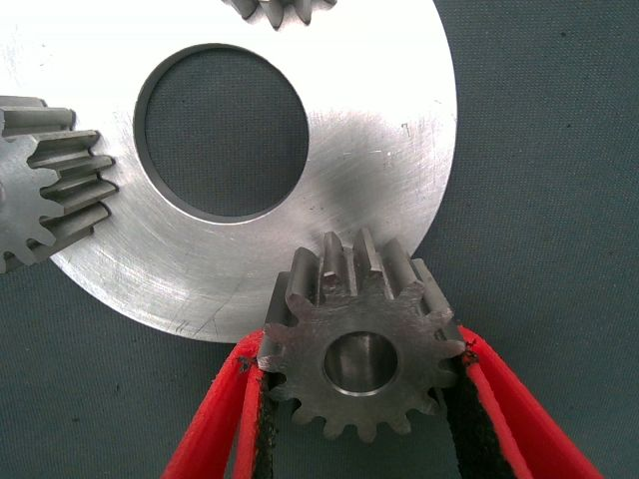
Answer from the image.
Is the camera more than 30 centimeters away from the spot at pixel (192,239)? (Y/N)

N

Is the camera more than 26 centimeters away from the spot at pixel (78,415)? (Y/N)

N

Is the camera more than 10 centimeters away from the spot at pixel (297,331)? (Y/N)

N

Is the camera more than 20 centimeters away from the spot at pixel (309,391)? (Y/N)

N

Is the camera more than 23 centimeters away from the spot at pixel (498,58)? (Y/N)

N

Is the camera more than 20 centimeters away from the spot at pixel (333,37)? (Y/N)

N

